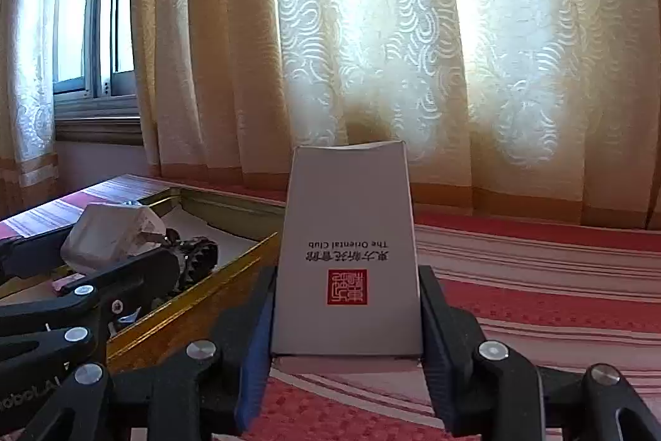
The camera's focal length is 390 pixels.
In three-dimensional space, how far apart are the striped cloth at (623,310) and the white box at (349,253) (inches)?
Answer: 11.8 inches
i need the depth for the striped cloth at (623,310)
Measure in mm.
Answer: 258 millimeters
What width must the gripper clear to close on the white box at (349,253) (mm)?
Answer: 40 millimeters
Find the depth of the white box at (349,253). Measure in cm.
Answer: 10.9 centimeters
